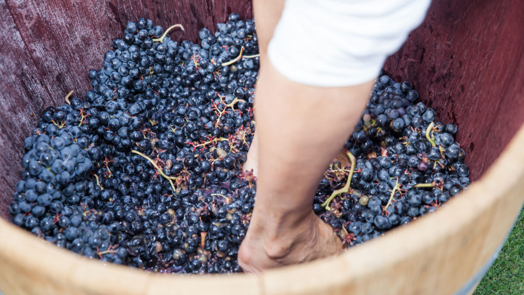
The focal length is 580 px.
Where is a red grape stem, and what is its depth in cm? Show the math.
Pixel: (345, 186)
Opposite edges: (327, 209), (356, 158)
Span in pixels = √((356 − 327)² + (209 − 158)²) = 59 px
Real span ≈ 8.0 cm
Depth = focal length × real span / span in pixels = 580 × 8.0 / 59 = 78.6 cm
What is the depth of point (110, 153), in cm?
88.0
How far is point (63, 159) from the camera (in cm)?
77.5
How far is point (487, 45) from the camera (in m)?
0.77
